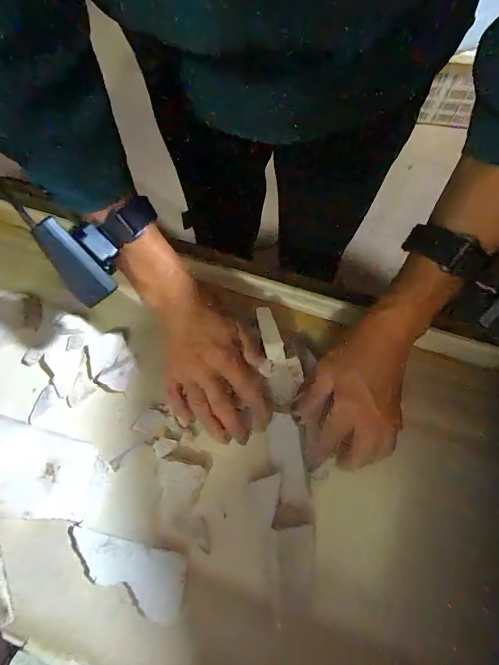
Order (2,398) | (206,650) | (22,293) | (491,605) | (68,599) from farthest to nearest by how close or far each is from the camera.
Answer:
(22,293), (2,398), (68,599), (206,650), (491,605)

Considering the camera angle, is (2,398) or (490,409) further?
(2,398)

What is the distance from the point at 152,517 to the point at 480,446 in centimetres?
31.3

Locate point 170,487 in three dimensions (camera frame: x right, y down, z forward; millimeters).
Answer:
(-78, 154, 352)

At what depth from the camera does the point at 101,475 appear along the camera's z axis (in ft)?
1.155

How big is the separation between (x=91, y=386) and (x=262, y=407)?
190 millimetres

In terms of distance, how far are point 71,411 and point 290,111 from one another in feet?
1.574

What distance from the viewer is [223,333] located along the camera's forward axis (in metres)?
0.326

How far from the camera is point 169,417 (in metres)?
0.371

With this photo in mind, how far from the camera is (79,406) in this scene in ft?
1.251

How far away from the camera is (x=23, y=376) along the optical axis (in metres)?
0.398

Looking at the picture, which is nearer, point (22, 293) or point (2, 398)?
point (2, 398)

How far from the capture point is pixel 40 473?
0.349 meters

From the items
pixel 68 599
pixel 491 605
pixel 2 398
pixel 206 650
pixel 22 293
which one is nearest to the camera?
pixel 491 605

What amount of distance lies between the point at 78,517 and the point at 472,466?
0.371m

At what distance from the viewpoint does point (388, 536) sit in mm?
355

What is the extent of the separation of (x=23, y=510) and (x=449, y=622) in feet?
1.259

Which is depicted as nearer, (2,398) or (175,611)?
(175,611)

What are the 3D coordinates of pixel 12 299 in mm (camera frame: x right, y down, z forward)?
(-287, -40, 429)

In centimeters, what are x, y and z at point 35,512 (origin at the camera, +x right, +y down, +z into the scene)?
(-20.4, 17.2, 33.9)

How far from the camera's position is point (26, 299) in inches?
17.05

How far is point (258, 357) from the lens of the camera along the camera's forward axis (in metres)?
0.363

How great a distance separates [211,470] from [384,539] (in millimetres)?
188
